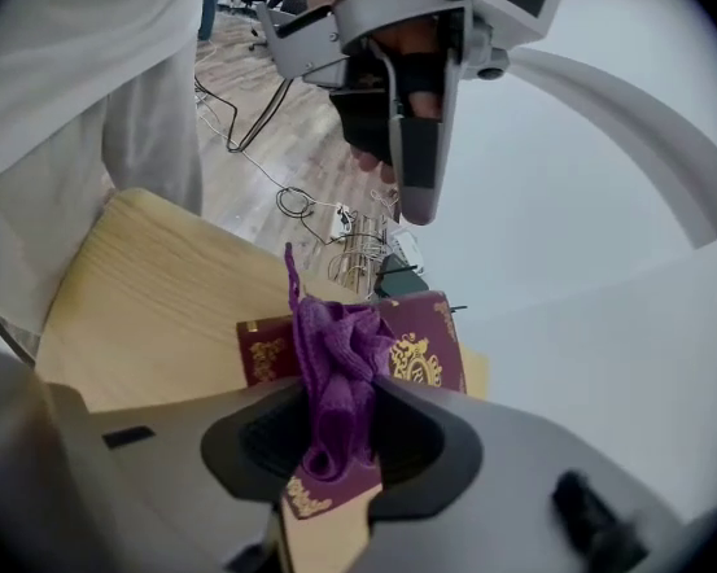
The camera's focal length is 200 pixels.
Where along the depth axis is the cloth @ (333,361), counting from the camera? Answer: approx. 10 cm
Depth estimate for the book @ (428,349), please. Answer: approx. 20 cm
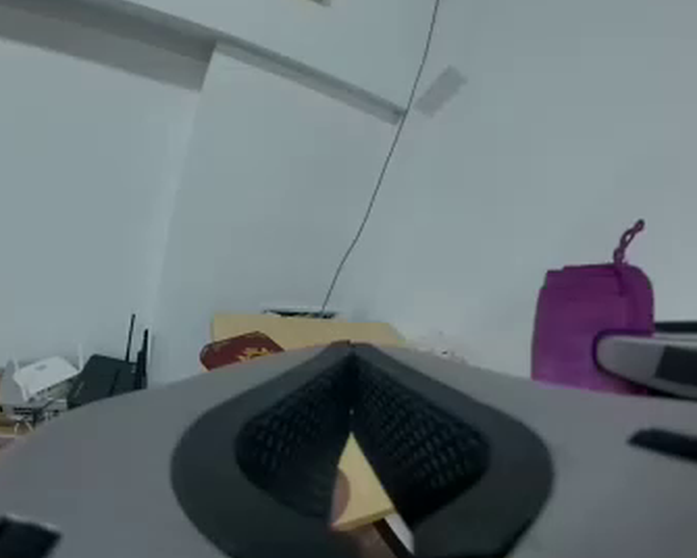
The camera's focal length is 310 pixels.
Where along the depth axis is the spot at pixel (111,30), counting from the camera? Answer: approx. 57 cm
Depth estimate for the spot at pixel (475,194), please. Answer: approx. 87 cm
